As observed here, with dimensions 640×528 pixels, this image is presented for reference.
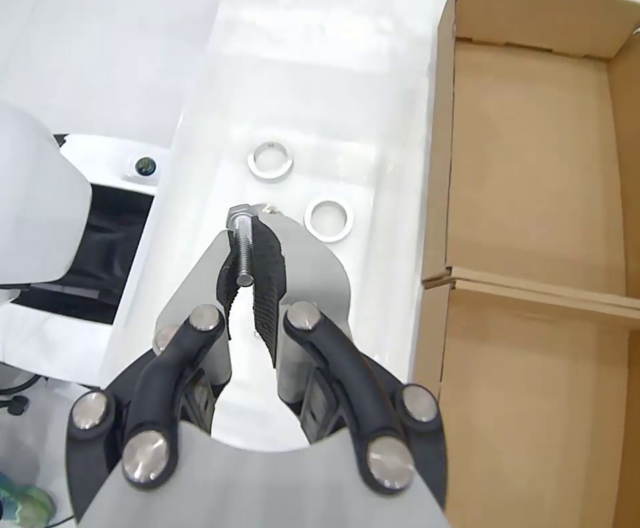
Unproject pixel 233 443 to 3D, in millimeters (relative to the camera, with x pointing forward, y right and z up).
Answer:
(303, -84, -169)

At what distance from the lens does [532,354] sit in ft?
1.083

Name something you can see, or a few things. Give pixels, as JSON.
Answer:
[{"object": "steel bolt", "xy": [241, 218]}]

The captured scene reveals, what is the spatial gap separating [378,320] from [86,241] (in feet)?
2.284

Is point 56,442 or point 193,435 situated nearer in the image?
point 193,435

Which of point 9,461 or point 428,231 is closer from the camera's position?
point 428,231

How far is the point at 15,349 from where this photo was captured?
1.997 ft

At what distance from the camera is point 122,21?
1109 mm

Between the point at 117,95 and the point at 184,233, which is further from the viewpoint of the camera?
the point at 117,95

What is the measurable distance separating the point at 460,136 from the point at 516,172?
6.9cm

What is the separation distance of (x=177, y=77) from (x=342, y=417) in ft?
4.378

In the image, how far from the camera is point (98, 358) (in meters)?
0.625

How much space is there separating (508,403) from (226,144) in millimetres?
384

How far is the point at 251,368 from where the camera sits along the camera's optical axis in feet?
1.029

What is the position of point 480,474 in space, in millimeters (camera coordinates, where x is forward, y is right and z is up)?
(311, 140, -187)

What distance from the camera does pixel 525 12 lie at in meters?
0.344

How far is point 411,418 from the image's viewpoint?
74 millimetres

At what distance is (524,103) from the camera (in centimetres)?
37.0
